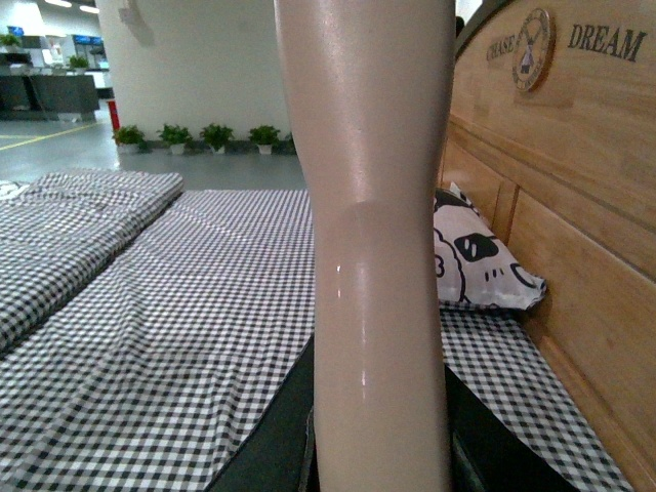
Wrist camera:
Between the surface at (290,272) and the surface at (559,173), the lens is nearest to the surface at (559,173).
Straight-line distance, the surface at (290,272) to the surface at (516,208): 55.6 cm.
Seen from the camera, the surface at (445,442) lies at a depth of 7.0 cm.
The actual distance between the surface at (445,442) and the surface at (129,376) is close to 75.0 cm.
